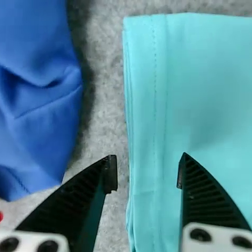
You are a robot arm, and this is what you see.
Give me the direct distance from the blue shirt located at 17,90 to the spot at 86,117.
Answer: About 4.6 centimetres apart.
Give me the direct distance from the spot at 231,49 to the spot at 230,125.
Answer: About 4.1 centimetres apart.
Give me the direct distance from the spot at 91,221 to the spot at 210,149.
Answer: About 8.1 centimetres apart.
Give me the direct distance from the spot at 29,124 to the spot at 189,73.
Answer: About 7.9 centimetres apart.
